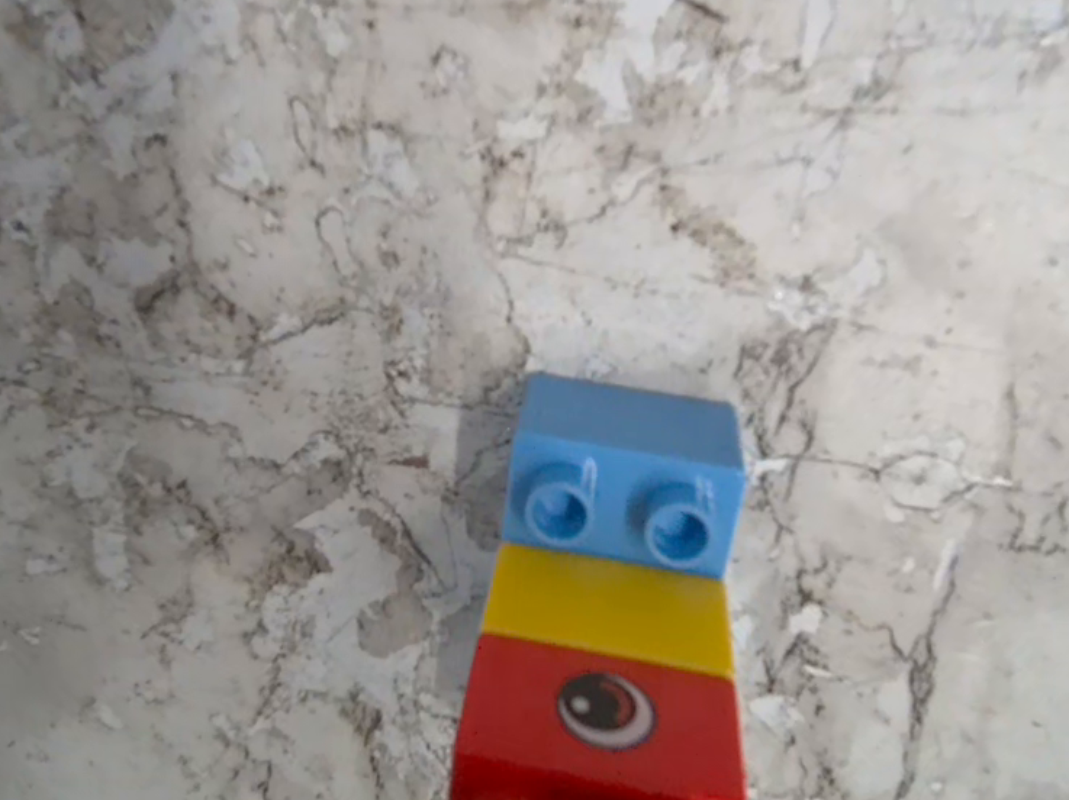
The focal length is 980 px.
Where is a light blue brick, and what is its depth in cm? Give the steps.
Location: (625, 478)
Opposite edges: (513, 454), (743, 495)
Size in the image = √((743 - 513)² + (495 - 454)²) = 234 px
Actual size ≈ 3.1 cm
Depth = focal length × actual size / size in the image = 980 × 3.1 / 234 = 13.0 cm
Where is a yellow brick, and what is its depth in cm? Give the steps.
Location: (567, 599)
Opposite edges: (493, 585), (730, 630)
Size in the image = √((730 - 493)² + (630 - 585)²) = 241 px
Actual size ≈ 3.0 cm
Depth = focal length × actual size / size in the image = 980 × 3.0 / 241 = 12.2 cm
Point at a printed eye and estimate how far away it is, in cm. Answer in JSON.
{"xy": [607, 707], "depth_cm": 10.7}
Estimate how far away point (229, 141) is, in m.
0.14
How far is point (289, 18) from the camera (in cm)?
13.5
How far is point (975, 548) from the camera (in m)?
0.15
